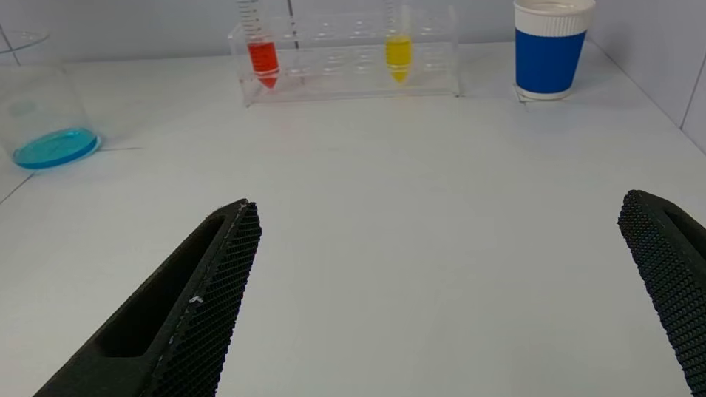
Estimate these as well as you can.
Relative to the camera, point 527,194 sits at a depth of 36.2 centimeters.
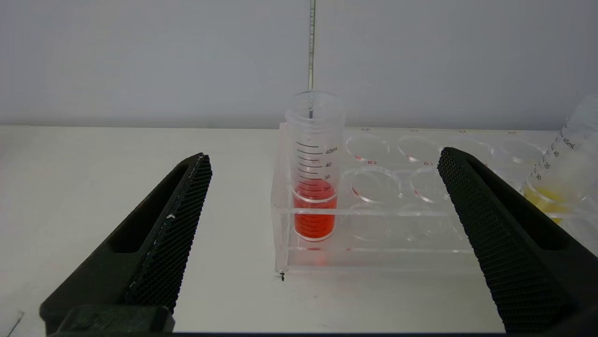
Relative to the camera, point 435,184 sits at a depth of 27.2 centimeters.
